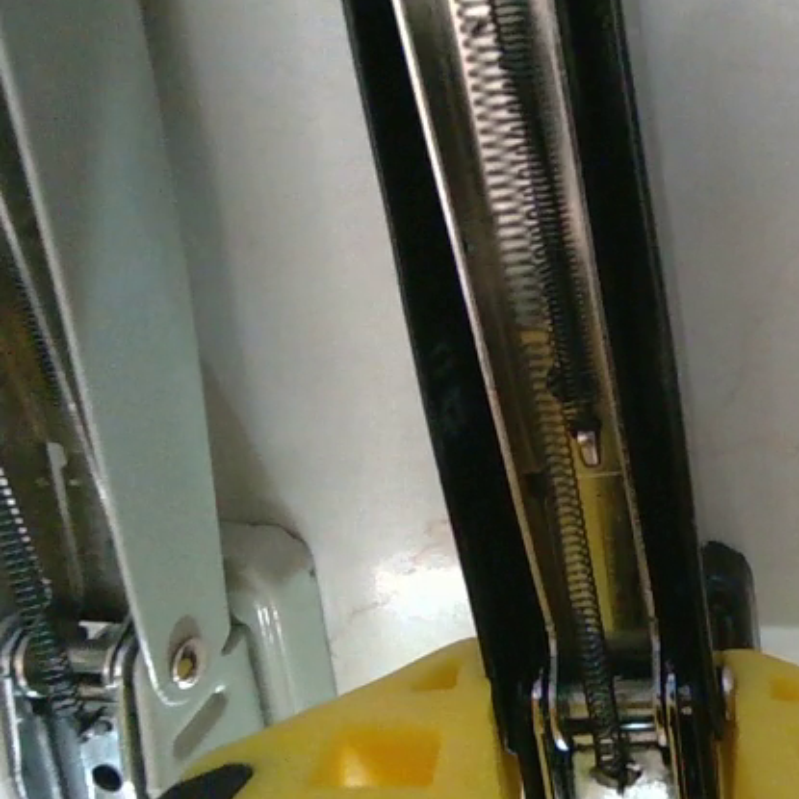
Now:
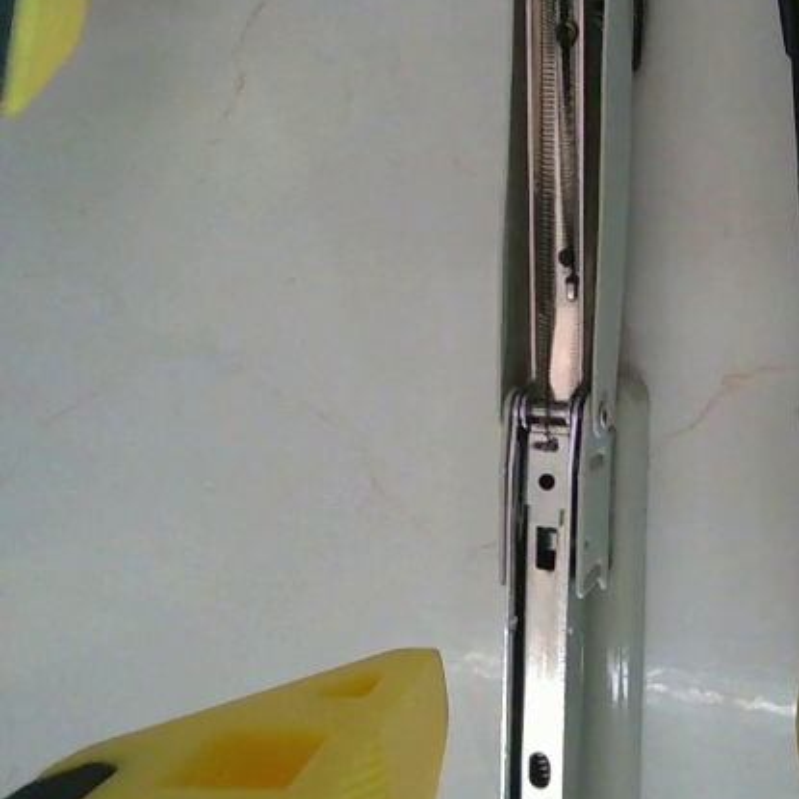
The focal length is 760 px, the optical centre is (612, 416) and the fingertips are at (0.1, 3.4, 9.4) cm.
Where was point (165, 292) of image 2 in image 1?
out of view
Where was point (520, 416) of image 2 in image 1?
[16, 678]
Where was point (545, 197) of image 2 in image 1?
out of view
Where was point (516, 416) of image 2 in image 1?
[12, 682]
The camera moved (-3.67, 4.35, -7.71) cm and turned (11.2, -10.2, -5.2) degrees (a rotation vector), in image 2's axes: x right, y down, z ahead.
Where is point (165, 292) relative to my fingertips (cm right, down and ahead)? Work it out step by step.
In image 1: out of view, so can't triangulate
Depth ≈ 23.1 cm
Right of the camera = (x - centre x) · depth / focal length = (165 - 612) · 23.1 / 760 = -13.6 cm
Down from the camera = (y - centre y) · depth / focal length = (292 - 416) · 23.1 / 760 = -3.8 cm
Offset = (right, down, depth) - fingertips = (-13.6, -3.8, 23.1) - (0.1, 3.4, 9.4) = (-13.7, -7.2, 13.7) cm
Would the fingertips close on that exact spot? no
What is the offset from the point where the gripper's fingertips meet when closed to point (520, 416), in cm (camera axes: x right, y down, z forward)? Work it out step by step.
In image 1: (16, 678)
Lens distortion: small
Corrected for the turn = (16, 678) rotated by (-11.2, 10.2, 5.2) degrees = (148, 765)
Parallax in x = 148 - 520 = -372 px
Pixels from centre = 148 - 612 = -464 px
Depth = (focal length · move right - pixels from centre · move ahead) / parallax = (760 · (-3.67) - (-464) · (-7.71)) / (-372) = (-2789.2 - 3577.44) / (-372) = -6366.64 / (-372) = 17.1 cm
Right of the camera = (x - centre x) · depth / focal length = (520 - 612) · 17.1 / 760 = -2.1 cm
Down from the camera = (y - centre y) · depth / focal length = (416 - 416) · 17.1 / 760 = 0.0 cm
Offset = (right, down, depth) - fingertips = (-2.1, 0.0, 17.1) - (0.1, 3.4, 9.4) = (-2.2, -3.4, 7.7) cm
Would the fingertips close on that exact spot? no
